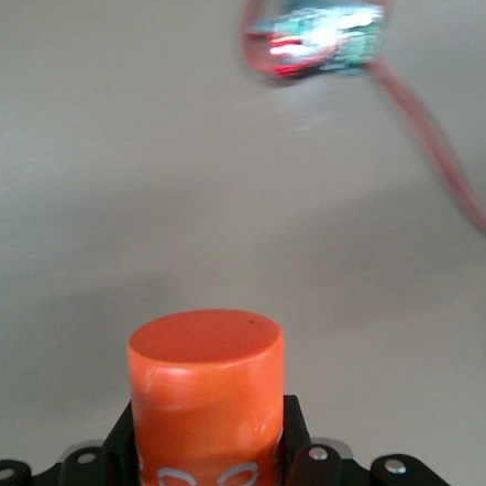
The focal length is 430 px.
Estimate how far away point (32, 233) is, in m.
0.258
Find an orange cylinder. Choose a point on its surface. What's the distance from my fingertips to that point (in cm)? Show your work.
Where the fingertips would meet: pixel (215, 417), depth ≈ 16.4 cm
Orange cylinder: pixel (206, 367), depth ≈ 10.7 cm
Ahead = object depth - fingertip depth = 10.7 - 16.4 = -5.7 cm
Right of the fingertips ≈ 0.1 cm
Down from the fingertips ≈ -3.4 cm
Distance = √(ahead² + right² + down²) = √((-5.7)² + 0.1² + (-3.4)²) = 6.6 cm
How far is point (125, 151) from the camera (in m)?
0.248
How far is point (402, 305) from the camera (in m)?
0.290
